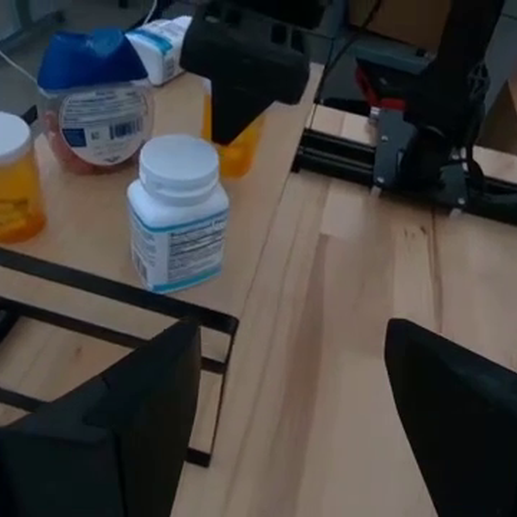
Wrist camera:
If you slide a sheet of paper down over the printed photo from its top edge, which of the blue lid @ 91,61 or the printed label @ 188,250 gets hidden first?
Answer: the blue lid
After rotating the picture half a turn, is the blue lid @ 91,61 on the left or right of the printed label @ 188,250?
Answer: right
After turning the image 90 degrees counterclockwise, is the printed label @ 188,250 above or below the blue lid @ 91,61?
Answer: above
